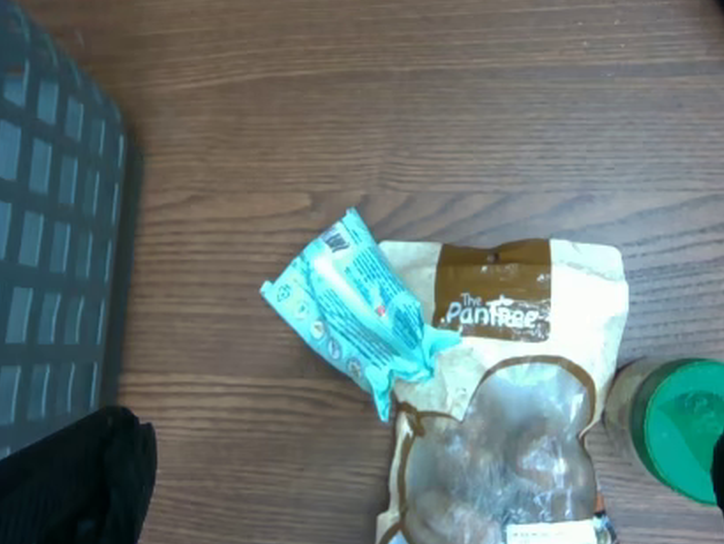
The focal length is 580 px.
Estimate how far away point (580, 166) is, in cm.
37.7
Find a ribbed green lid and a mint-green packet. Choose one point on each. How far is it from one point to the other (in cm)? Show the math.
Ribbed green lid: pixel (693, 391), depth ≈ 26.6 cm
Mint-green packet: pixel (339, 297), depth ≈ 33.7 cm
Offset across the image ≈ 17.8 cm
Depth offset = 33.7 - 26.6 = 7.1 cm
Total distance = √(offset across the image² + depth offset²) = √(17.8² + 7.1²) = 19.2 cm
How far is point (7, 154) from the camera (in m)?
0.259
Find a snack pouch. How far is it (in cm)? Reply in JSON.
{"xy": [493, 479], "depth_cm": 31.2}
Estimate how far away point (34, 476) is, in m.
0.073
